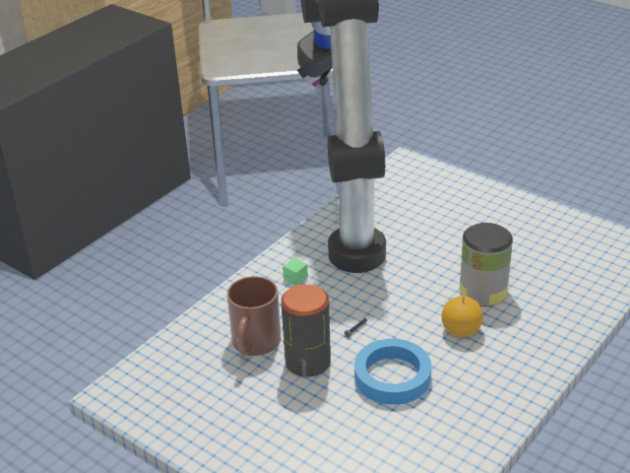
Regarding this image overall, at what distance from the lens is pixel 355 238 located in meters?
1.609

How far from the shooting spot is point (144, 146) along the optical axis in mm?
3156

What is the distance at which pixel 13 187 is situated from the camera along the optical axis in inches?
109.88

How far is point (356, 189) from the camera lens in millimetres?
1553

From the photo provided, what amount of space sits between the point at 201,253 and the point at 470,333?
5.532ft

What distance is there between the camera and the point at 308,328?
138.2 cm

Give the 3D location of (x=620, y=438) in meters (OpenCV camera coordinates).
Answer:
(0.726, 0.478, 2.418)

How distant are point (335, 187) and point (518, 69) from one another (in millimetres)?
1075

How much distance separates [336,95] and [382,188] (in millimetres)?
354

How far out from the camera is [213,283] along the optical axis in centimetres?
294.4

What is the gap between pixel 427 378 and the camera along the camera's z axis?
1.399 metres

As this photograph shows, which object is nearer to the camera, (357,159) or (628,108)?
(357,159)

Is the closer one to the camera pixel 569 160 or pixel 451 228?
pixel 451 228

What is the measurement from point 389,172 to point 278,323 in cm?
49.5

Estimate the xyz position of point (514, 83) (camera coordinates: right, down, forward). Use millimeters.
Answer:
(757, -581, 3862)

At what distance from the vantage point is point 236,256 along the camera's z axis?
3.043 m

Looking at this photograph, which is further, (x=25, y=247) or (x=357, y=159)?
(x=25, y=247)

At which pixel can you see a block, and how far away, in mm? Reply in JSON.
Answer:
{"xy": [295, 271], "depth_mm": 1592}
